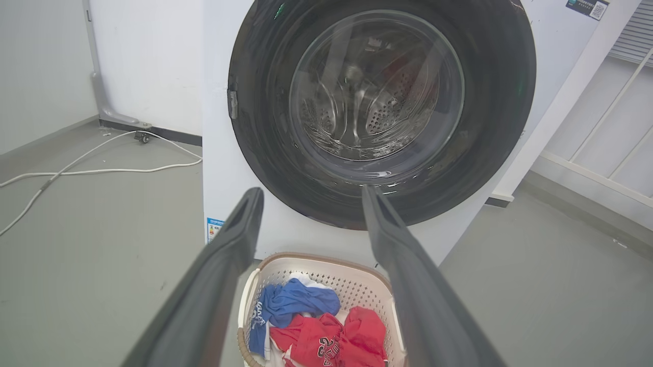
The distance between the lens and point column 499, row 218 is 1173 mm.
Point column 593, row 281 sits 920 mm from the camera.
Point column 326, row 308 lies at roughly 541 mm from the camera.
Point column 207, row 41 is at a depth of 396 mm.
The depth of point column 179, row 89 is 1023 mm.
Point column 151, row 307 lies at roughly 532 mm from the camera.
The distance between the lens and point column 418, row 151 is 516 mm.
